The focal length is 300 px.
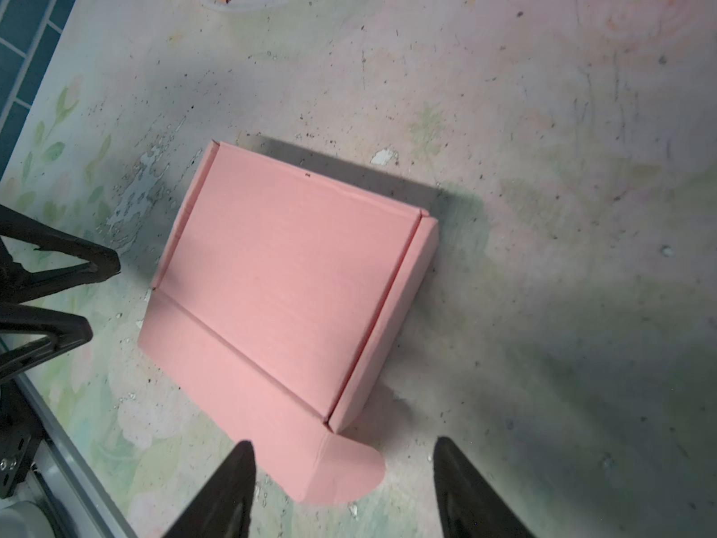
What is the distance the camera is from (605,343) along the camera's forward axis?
0.468 ft

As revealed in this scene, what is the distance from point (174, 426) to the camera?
0.217 m

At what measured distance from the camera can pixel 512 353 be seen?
0.504 feet

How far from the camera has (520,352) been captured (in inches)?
6.00

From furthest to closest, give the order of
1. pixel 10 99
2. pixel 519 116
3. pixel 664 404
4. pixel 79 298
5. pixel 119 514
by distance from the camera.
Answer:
pixel 10 99, pixel 79 298, pixel 119 514, pixel 519 116, pixel 664 404

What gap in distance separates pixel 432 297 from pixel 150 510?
25.1 centimetres

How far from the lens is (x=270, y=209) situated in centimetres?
17.1

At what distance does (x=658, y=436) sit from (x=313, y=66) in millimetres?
284

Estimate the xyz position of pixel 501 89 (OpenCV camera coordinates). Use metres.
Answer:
(0.081, -0.096, 0.183)

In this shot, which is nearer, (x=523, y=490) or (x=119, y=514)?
(x=523, y=490)

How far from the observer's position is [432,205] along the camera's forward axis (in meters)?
0.183

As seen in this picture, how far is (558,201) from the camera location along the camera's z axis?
161 mm

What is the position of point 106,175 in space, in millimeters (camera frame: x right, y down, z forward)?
(-274, -94, 316)

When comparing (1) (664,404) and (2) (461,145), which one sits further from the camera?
(2) (461,145)

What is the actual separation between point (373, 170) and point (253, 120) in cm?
12.2

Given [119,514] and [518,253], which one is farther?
[119,514]

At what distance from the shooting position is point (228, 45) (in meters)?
0.283

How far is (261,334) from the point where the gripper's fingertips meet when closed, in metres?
0.081

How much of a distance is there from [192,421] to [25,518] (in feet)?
0.588

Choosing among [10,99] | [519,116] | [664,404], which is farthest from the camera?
[10,99]

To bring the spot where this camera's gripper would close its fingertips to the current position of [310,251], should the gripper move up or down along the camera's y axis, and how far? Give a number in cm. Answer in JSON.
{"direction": "up", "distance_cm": 6.2}

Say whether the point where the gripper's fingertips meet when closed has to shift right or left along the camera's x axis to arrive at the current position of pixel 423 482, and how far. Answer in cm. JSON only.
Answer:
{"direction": "right", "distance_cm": 4.0}

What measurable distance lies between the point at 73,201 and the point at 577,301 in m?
0.474

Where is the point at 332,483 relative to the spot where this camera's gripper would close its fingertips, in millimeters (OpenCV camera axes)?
(-5, 41, 47)

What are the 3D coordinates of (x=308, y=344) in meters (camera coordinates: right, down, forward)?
(-0.024, 0.035, 0.146)

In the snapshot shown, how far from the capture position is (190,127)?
279 millimetres

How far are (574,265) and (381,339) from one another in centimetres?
9.9
